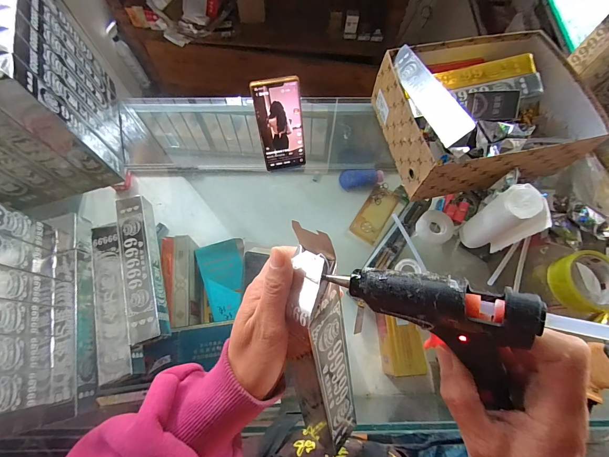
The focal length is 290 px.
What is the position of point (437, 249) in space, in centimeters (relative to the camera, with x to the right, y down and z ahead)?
(33.7, 5.4, 74.4)

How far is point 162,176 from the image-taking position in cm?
75.8

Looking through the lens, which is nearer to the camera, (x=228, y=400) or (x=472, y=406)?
(x=472, y=406)

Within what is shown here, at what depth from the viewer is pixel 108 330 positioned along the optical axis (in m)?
0.40

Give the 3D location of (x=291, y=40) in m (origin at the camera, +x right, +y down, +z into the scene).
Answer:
(-0.057, -0.833, 1.299)

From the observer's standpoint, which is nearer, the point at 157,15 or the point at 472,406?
the point at 472,406

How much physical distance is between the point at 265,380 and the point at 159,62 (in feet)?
5.01

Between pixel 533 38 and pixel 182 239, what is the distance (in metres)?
0.76

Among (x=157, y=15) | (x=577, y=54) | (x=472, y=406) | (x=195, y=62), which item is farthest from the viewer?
(x=195, y=62)

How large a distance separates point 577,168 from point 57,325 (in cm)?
90.6

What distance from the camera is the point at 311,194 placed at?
2.575 ft

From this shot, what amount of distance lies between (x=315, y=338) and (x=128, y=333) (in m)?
0.32

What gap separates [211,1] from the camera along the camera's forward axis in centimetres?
112.8

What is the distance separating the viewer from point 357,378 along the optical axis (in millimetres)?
632

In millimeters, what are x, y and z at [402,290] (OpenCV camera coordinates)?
(58, 36, 171)

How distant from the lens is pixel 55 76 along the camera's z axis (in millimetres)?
406

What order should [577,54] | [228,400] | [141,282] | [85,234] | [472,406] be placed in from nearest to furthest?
[472,406]
[228,400]
[141,282]
[85,234]
[577,54]

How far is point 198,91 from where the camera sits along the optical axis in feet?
4.72

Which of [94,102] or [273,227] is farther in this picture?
[273,227]

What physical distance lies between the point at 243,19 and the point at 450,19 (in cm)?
87.6

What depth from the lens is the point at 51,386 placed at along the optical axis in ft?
1.24

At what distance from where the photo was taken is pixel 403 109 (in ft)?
1.54

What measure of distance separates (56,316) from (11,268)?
8.8 centimetres
